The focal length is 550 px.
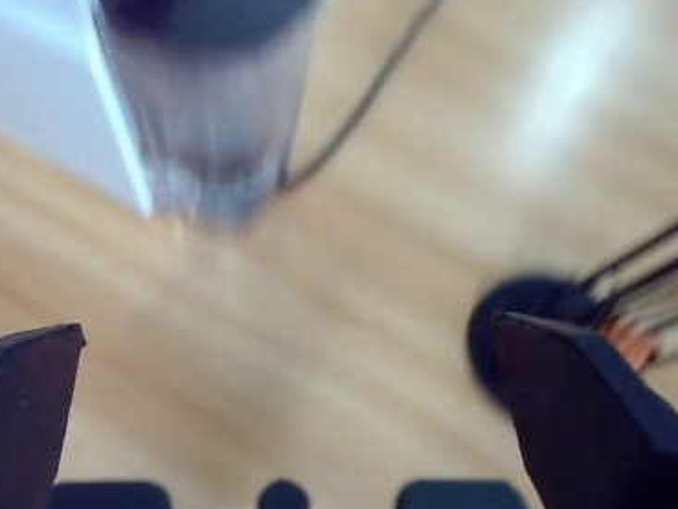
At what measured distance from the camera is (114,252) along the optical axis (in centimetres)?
36.2

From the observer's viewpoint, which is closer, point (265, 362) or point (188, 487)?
point (188, 487)

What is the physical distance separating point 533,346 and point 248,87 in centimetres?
18.5

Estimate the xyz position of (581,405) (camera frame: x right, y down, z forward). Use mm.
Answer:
(39, 24, 89)

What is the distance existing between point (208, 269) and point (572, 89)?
12.58 inches

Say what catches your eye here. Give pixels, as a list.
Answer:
- black capsule stand (484, 337)

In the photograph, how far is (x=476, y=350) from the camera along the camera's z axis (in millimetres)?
378

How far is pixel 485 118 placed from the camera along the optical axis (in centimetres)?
45.4

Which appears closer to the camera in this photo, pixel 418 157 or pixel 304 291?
pixel 304 291

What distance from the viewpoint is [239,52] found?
0.23 meters

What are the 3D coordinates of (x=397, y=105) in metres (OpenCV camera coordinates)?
(0.043, -0.109, 0.444)

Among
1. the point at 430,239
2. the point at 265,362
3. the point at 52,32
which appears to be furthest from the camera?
the point at 430,239

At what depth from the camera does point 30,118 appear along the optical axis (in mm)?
334

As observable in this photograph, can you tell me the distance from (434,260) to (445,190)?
5.6 cm

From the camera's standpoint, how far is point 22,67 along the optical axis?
11.25 inches

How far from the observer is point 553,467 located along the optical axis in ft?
0.31

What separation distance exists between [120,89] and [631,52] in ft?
1.38

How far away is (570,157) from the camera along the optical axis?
454 millimetres
